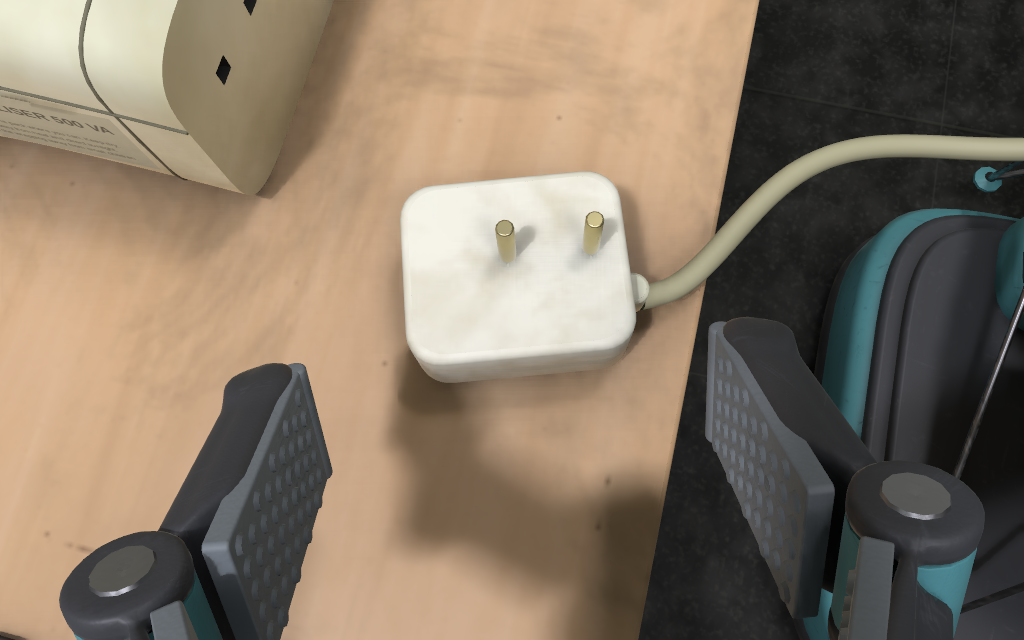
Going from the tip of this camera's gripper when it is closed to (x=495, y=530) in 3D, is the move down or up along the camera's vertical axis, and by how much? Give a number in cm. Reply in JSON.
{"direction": "down", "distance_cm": 3.2}

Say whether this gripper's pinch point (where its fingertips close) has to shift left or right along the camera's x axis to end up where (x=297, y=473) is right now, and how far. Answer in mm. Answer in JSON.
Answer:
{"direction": "left", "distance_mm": 35}

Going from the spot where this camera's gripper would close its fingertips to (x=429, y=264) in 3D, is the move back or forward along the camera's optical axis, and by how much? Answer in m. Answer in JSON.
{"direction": "forward", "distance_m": 0.045}

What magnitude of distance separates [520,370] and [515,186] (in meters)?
0.043

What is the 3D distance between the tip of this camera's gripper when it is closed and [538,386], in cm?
6.3

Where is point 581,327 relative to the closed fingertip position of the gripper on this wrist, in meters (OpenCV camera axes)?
(0.015, -0.017, 0.039)

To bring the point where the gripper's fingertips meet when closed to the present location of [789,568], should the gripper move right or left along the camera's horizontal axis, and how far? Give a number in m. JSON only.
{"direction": "right", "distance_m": 0.038}

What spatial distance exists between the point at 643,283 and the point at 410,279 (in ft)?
0.178

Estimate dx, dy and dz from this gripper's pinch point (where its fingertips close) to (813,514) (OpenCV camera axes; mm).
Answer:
(38, 6, -35)

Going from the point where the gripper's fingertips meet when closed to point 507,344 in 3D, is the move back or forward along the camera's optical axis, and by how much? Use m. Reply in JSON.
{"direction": "forward", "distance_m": 0.039}

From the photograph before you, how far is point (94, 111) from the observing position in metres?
0.173

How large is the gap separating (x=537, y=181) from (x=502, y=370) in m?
0.045

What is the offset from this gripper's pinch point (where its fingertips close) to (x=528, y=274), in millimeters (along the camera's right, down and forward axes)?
(3, -29, 43)

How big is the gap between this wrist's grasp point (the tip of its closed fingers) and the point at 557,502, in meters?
0.061

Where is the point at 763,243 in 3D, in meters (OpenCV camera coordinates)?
(0.318, -0.097, 0.996)

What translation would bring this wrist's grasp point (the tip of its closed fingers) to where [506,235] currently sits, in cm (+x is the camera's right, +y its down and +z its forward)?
(-0.2, -3.6, 3.0)

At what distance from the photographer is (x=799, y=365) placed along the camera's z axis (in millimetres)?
123

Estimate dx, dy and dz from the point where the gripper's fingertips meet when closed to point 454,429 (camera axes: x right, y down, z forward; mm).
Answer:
(-15, 9, 61)

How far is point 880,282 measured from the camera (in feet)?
2.729

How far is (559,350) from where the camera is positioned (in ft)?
0.570
